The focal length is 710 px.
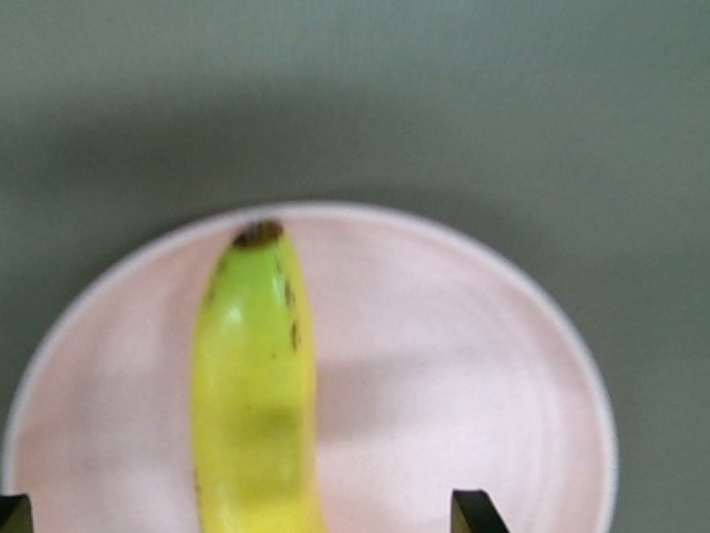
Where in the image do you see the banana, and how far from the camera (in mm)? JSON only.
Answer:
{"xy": [258, 437], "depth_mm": 198}

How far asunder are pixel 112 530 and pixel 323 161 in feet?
0.48

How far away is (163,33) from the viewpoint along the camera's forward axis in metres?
0.21

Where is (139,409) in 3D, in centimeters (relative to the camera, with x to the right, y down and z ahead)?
(-7.2, 4.8, 23.1)

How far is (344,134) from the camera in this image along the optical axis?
0.724 ft

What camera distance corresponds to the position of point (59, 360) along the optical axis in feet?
0.69

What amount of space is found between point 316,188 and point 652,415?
0.479 feet

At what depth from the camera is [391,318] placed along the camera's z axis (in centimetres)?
23.4

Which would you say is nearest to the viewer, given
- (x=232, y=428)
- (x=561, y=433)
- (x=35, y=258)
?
(x=232, y=428)

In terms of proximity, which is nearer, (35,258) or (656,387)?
(35,258)

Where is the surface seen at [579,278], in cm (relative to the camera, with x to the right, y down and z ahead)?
(7.5, 0.4, 24.4)

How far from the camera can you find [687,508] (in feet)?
0.90

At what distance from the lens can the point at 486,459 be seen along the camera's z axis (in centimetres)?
25.2

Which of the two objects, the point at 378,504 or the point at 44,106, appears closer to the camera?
the point at 44,106

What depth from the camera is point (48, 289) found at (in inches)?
8.80

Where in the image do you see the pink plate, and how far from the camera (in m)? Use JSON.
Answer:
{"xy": [477, 375], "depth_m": 0.242}

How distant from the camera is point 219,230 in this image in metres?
0.20

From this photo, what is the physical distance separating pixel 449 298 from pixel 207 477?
93 millimetres
